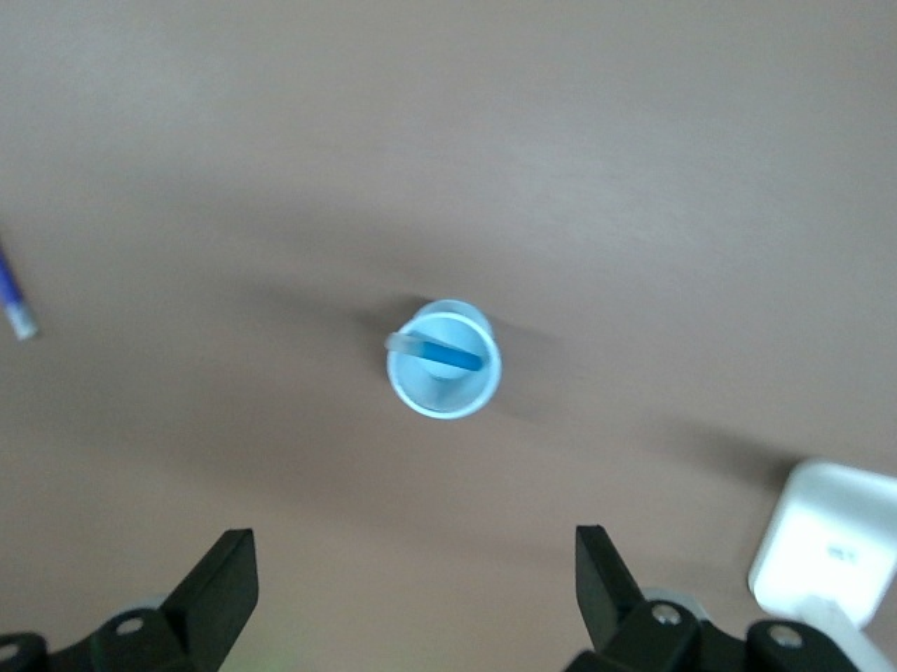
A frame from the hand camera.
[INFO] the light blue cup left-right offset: Right: 0.004 m.
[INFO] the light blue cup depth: 0.501 m.
